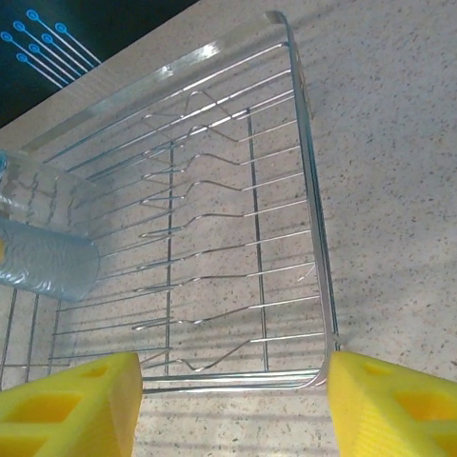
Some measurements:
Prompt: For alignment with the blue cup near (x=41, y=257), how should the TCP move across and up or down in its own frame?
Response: Go 8.3 inches to the left and 5.4 inches down.

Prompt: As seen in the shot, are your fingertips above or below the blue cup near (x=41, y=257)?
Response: The fingertips appear below the blue cup near (x=41, y=257) in the shot.

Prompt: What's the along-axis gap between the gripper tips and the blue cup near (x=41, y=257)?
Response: I'd say 11.4 inches.

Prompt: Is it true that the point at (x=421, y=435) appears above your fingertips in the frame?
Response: No.

